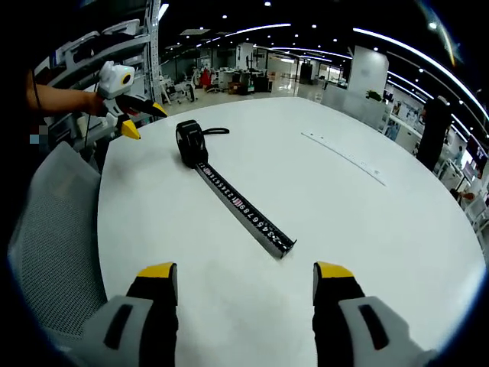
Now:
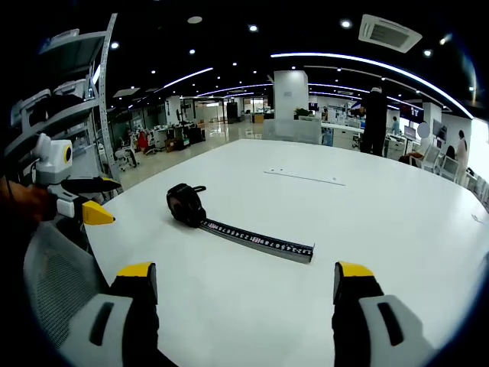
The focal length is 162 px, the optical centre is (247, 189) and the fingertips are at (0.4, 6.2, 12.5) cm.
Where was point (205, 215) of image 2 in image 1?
[206, 159]
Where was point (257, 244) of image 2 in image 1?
[236, 208]
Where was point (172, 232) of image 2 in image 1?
[169, 166]
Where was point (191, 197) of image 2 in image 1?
[191, 134]
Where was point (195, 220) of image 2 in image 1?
[192, 160]
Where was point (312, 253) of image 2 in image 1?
[289, 249]
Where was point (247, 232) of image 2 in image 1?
[233, 190]
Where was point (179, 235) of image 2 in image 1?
[172, 170]
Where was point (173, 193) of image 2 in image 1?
[179, 128]
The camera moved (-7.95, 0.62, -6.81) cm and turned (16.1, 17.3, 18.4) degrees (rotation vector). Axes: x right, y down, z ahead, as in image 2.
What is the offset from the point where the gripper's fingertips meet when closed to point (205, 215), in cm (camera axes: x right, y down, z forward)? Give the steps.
Match in image 1: (206, 159)
Lens distortion: small
Corrected for the turn = (206, 159) rotated by (-16.1, -17.3, -18.4) degrees = (147, 229)
Disparity in x = 147 − 205 = -58 px
Pixels from centre = 147 − 247 = -100 px
Depth = (focal length × move right − pixels from centre × move ahead) / disparity = (162 × (-7.95) − (-100) × (-6.81)) / (-58) = (-1287.9 − 681) / (-58) = -1968.9 / (-58) = 33.9 cm
Right of the camera ≈ -9.2 cm
Down from the camera ≈ 5.9 cm
Offset = (right, down, depth) − fingertips = (-9.2, 5.9, 33.9) − (0.4, 6.2, 12.5) = (-9.6, -0.3, 21.4) cm
Would the fingertips close on that exact spot? no
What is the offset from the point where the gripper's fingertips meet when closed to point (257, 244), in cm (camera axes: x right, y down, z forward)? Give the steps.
Match in image 1: (236, 208)
Lens distortion: small
Corrected for the turn = (236, 208) rotated by (-16.1, -17.3, -18.4) degrees = (198, 271)
Disparity in x = 198 − 257 = -59 px
Pixels from centre = 198 − 247 = -49 px
Depth = (focal length × move right − pixels from centre × move ahead) / disparity = (162 × (-7.95) − (-49) × (-6.81)) / (-59) = (-1287.9 − 333.69) / (-59) = -1621.59 / (-59) = 27.5 cm
Right of the camera ≈ 1.9 cm
Down from the camera ≈ 9.8 cm
Offset = (right, down, depth) − fingertips = (1.9, 9.8, 27.5) − (0.4, 6.2, 12.5) = (1.5, 3.6, 15.0) cm
Would the fingertips close on that exact spot? no
